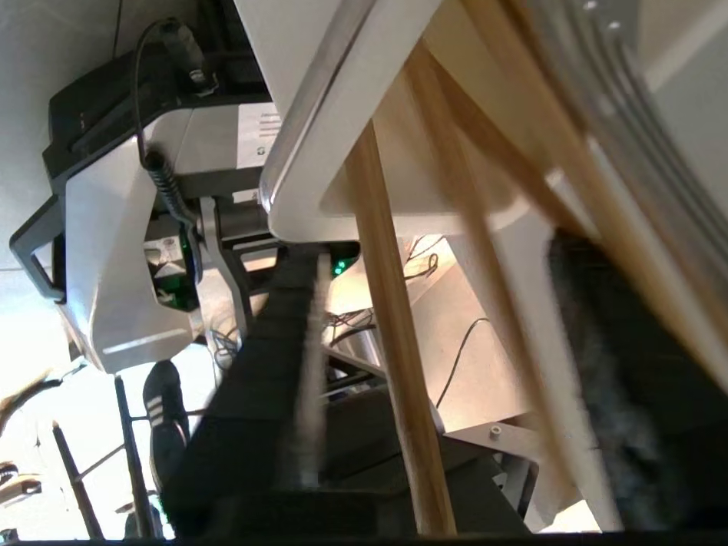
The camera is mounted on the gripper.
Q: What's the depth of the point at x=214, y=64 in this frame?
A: 20.0 inches.
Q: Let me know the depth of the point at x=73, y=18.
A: 24.8 inches.
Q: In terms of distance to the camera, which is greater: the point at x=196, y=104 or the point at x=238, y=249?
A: The point at x=238, y=249.
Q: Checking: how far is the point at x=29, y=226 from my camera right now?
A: 23.2 inches.
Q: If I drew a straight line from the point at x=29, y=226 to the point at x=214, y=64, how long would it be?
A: 11.6 inches.
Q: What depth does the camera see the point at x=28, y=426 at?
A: 59.5 inches.
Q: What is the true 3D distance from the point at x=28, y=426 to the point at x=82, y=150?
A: 53.0 inches.
